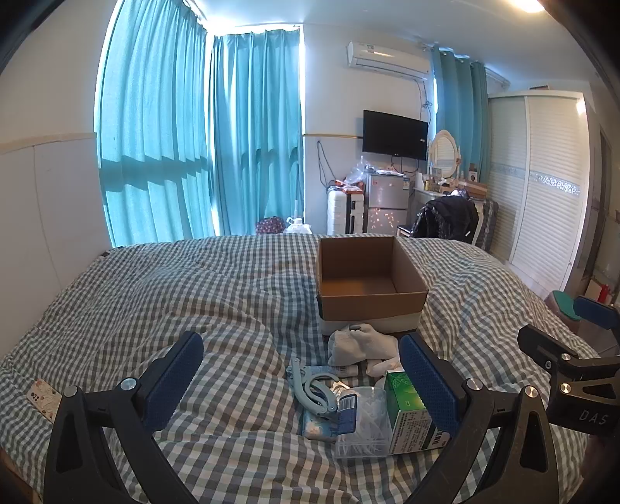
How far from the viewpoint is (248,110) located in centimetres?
200.8

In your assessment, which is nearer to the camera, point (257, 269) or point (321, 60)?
point (257, 269)

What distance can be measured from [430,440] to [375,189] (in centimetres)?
204.2

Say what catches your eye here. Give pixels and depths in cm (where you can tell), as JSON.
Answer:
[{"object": "blue tissue pack", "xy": [318, 424], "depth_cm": 25.3}, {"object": "small patterned card", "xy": [42, 395]}, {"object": "black jacket", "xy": [445, 216], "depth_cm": 129.0}, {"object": "light blue clip hook", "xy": [310, 387], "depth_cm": 31.1}, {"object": "fridge", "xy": [387, 202], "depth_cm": 201.1}]

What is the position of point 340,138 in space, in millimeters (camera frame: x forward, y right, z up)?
(2092, 382, 1253)

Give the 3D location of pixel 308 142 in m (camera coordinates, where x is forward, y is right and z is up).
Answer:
(2.120, 0.074, 1.206)

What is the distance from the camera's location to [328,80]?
1823 millimetres

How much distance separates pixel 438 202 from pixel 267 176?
1.70m

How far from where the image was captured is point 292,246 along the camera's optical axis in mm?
732

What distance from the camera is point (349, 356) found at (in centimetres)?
35.2

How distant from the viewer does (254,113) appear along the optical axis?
204.2cm

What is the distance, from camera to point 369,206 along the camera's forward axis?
202.1 cm

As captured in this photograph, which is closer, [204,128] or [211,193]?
[204,128]

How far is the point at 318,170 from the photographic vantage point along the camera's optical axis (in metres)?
2.23

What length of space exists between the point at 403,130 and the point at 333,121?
72.2cm

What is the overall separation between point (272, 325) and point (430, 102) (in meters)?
2.80

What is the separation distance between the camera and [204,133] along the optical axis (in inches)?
74.69

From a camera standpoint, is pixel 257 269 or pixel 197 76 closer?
pixel 257 269
